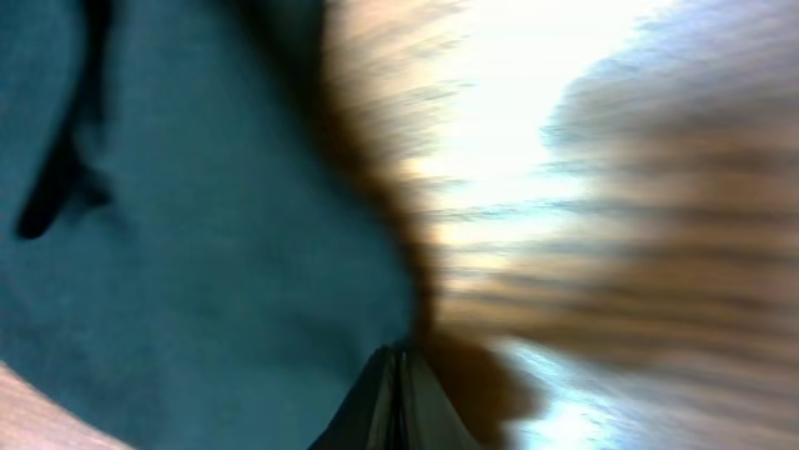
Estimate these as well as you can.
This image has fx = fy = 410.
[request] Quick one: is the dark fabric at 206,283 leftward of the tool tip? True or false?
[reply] True.
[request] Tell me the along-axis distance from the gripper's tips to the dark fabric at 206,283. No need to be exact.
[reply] 4cm.
